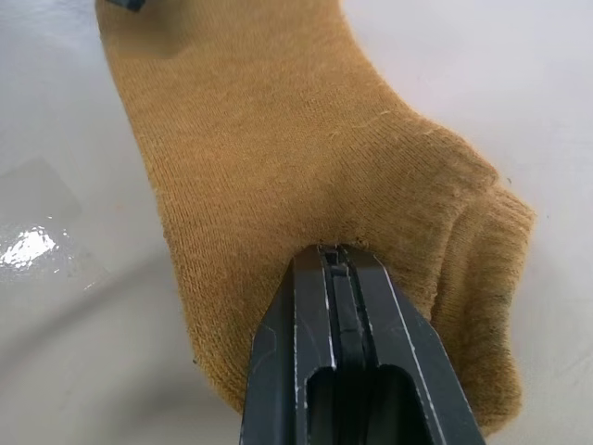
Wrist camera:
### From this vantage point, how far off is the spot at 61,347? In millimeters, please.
94

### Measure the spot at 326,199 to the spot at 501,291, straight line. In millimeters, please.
47

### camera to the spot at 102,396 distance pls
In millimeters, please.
88

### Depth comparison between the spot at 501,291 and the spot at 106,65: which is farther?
spot at 106,65

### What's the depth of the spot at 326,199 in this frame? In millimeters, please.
99

